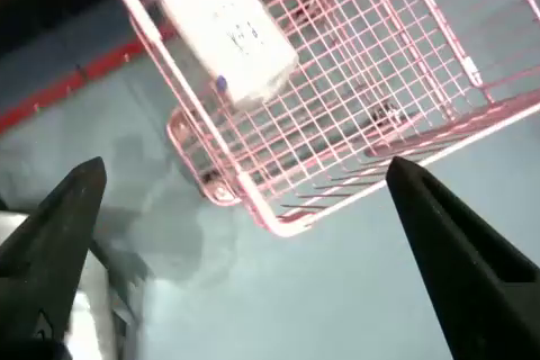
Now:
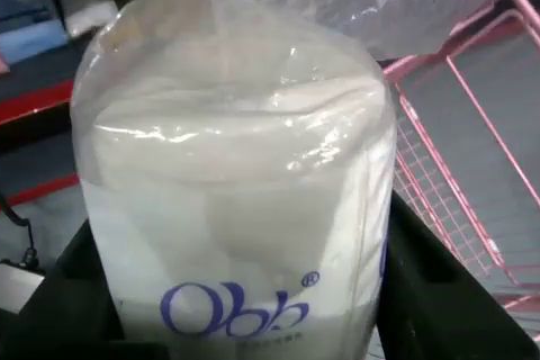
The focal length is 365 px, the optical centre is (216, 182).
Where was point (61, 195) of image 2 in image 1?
[15, 132]
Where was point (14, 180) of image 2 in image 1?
out of view
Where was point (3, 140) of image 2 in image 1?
out of view
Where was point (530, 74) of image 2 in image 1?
out of view
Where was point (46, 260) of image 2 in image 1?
[16, 203]
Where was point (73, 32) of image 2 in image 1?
out of view
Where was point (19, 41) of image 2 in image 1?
out of view
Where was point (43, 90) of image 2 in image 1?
out of view
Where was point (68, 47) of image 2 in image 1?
out of view
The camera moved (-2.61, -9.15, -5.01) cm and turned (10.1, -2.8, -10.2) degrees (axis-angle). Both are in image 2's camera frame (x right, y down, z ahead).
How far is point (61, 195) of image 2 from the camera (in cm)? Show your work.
Match in image 1: (15, 132)
Lens distortion: small
Without the rotation = (15, 132) rotated by (-10.1, 2.8, 10.2) degrees = (46, 165)
Disparity in y = 165 - 195 = -30 px
Pixels from centre = 165 - 182 = -17 px
Depth = (focal length · move down - pixels from centre · move ahead) / disparity = (365 · (-9.15) - (-17) · (-5.01)) / (-30) = (-3339.75 - 85.17) / (-30) = -3424.92 / (-30) = 114.2 cm
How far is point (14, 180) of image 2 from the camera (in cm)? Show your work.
Match in image 1: out of view, so can't triangulate
Depth by eye ≈ 104.2 cm
